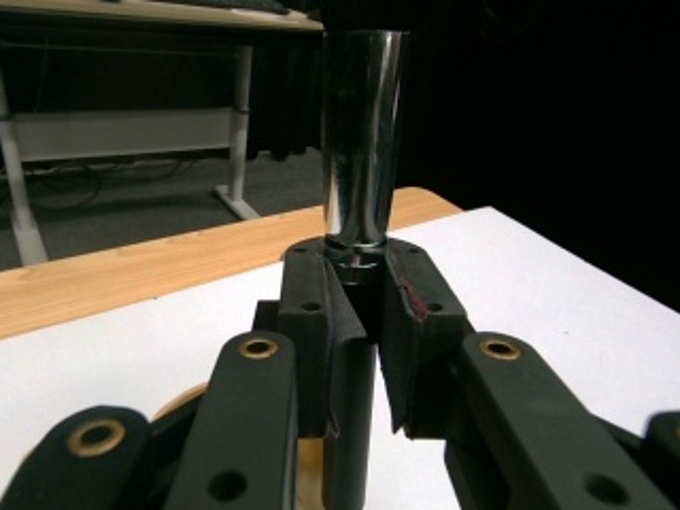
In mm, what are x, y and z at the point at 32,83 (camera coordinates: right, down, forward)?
(-894, -499, 1273)

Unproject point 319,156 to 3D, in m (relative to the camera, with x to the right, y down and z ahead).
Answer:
(-0.115, -0.544, 2.543)

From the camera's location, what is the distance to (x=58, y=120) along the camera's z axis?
1339 mm

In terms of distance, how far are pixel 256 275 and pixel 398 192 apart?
288 millimetres

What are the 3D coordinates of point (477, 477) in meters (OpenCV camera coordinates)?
(0.020, 0.032, 0.068)

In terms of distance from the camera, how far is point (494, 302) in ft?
1.272

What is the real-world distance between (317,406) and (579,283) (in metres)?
0.430

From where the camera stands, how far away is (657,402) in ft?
1.072

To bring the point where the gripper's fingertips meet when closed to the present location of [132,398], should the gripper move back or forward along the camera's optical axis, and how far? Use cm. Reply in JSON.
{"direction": "forward", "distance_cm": 13.0}

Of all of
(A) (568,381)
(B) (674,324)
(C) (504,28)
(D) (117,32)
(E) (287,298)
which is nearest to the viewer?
(E) (287,298)

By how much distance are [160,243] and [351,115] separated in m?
0.352

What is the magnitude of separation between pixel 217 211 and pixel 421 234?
146.0 cm

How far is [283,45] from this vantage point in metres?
1.084

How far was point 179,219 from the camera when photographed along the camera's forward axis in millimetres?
1695

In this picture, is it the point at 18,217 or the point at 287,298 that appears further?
the point at 18,217

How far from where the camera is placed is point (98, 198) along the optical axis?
1702 millimetres

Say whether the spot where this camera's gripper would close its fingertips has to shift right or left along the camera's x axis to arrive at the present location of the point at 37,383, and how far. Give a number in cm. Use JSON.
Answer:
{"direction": "left", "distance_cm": 16.6}

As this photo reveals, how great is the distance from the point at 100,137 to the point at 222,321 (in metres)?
1.405

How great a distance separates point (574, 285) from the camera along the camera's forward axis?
437mm

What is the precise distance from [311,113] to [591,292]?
81.33 inches

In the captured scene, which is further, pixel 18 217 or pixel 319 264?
pixel 18 217

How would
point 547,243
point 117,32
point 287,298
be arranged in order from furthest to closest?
point 117,32, point 547,243, point 287,298

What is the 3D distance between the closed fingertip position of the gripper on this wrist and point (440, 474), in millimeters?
178

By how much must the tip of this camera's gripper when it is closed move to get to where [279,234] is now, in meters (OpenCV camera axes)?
(-0.061, -0.027, 0.334)

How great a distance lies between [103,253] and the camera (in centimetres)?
37.4

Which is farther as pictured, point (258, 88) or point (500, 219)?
point (258, 88)

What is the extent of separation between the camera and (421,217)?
1.757 ft
